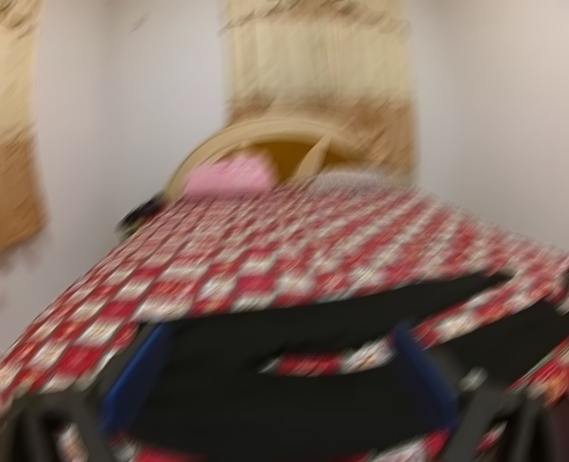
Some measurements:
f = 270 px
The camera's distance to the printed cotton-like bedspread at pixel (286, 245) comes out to 79.2 cm.
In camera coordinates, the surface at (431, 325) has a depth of 38.5 cm.
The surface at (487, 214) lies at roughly 155.3 cm from the camera.
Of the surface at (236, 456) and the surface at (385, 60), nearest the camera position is the surface at (236, 456).
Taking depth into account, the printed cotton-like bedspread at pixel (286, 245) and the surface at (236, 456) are 61.9 cm apart.
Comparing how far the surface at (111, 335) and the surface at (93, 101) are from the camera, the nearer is the surface at (111, 335).
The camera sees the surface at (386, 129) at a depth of 172.7 cm.
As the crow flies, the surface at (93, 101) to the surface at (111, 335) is 198.2 cm.
